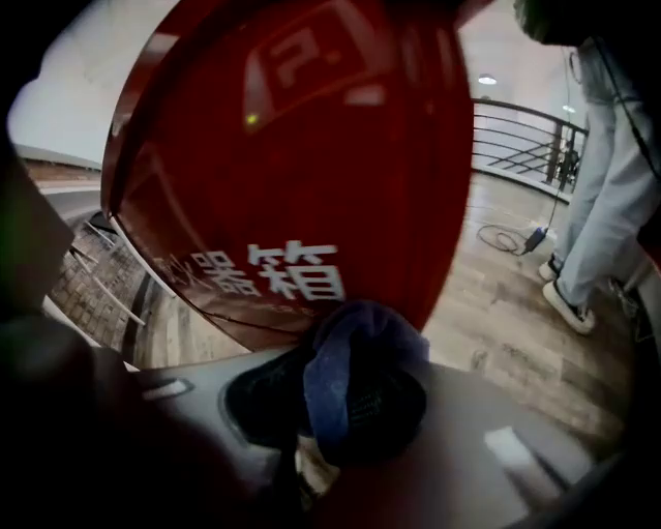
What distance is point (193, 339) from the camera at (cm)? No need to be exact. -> Approximately 54 centimetres.
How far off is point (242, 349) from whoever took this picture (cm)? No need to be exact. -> Point (242, 349) sits about 48 centimetres away.
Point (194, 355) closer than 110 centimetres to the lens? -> yep
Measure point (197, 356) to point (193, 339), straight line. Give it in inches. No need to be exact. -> Around 4 inches.
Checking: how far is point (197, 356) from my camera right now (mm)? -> About 475 millimetres from the camera.
